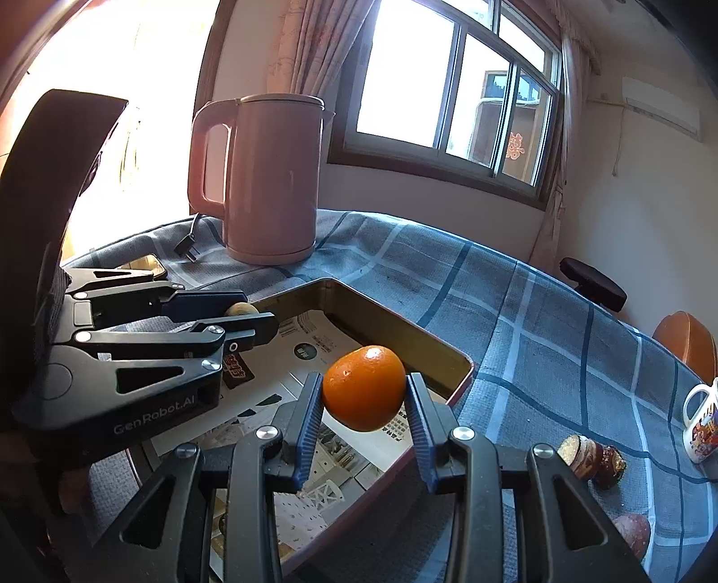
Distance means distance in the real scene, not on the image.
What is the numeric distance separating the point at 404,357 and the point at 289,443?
15.3 centimetres

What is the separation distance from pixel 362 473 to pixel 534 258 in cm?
240.9

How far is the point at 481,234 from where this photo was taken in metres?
1.629

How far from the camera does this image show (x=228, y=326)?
0.402ft

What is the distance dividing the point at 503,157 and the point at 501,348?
1.724m

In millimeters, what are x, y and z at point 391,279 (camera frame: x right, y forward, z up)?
(37, 347, 38)

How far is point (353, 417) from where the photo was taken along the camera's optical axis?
0.101m

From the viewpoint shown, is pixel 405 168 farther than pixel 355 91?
Yes

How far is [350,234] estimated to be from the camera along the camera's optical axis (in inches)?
16.40

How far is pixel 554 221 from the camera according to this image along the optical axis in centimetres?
175.7

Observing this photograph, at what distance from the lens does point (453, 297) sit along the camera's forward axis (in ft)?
1.051

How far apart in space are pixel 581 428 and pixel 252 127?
0.488 m

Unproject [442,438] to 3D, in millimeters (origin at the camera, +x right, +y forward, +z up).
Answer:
(25, 77, -40)

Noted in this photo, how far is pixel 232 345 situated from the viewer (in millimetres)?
119

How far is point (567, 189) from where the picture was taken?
171.0cm

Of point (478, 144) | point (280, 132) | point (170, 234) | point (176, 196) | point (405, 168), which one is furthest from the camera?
point (478, 144)
